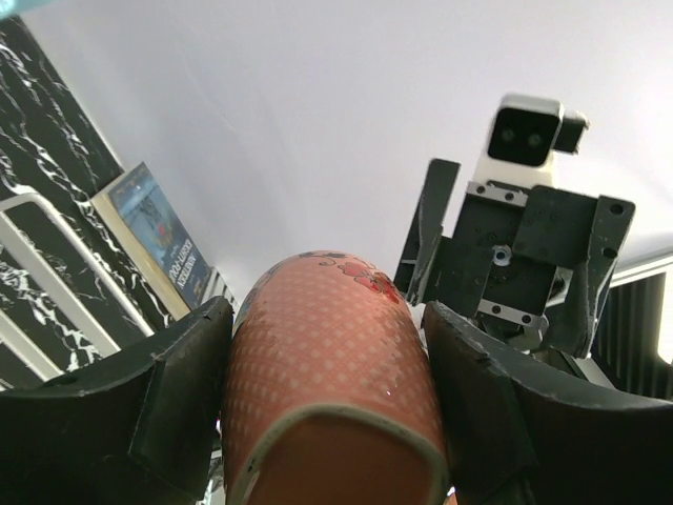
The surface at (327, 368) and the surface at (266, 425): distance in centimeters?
1.9 cm
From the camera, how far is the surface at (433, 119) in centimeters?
63.9 cm
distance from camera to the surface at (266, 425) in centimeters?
9.2 cm
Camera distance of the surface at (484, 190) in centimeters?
29.6 cm
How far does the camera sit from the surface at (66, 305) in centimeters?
27.0 cm
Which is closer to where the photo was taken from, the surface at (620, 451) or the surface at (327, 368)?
The surface at (620, 451)
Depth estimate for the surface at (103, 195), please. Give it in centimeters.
48.4 cm
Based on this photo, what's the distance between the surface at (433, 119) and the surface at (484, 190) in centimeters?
38.5 cm
